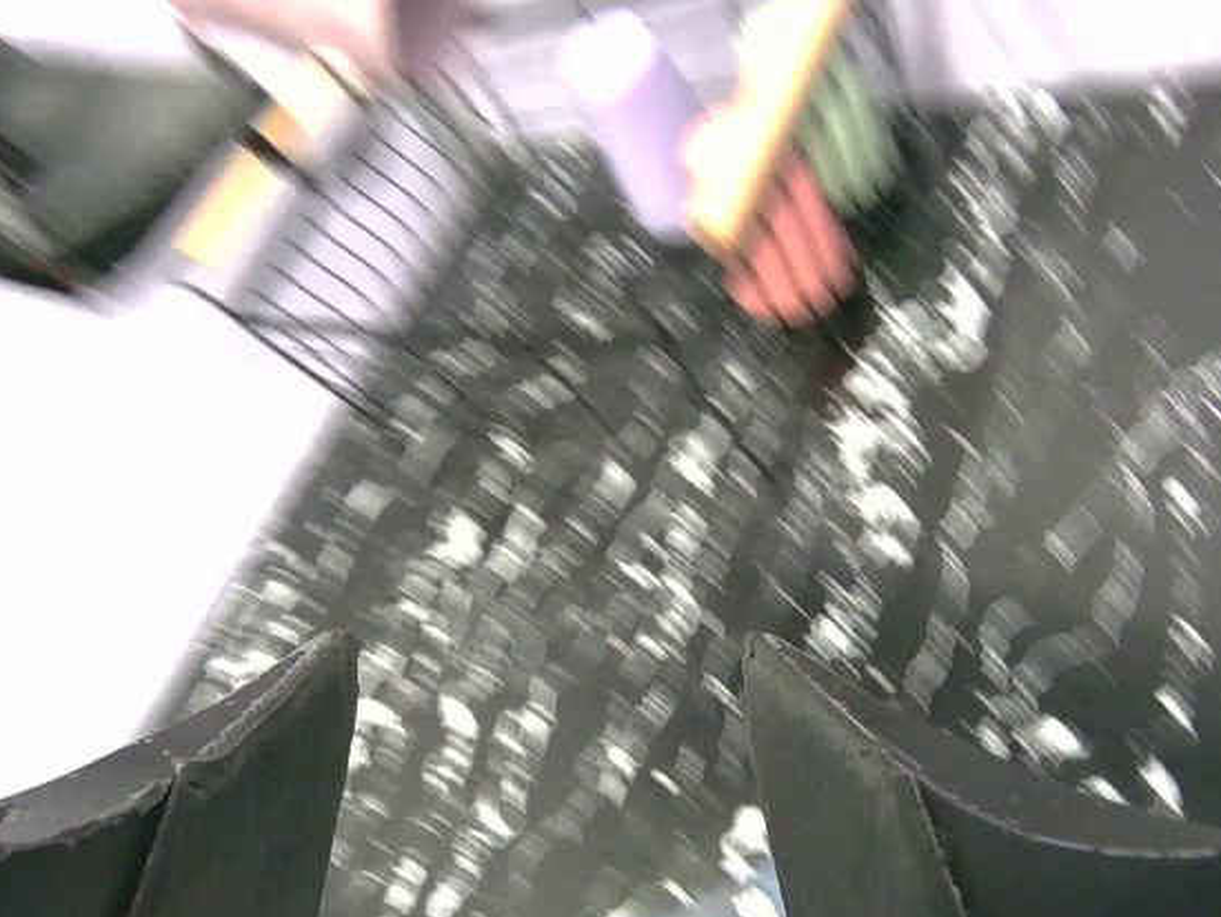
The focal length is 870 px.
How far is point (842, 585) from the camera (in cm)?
47.2
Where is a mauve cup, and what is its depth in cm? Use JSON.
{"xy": [640, 105], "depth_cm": 56.7}
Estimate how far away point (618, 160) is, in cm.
60.9
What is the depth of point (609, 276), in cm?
69.9
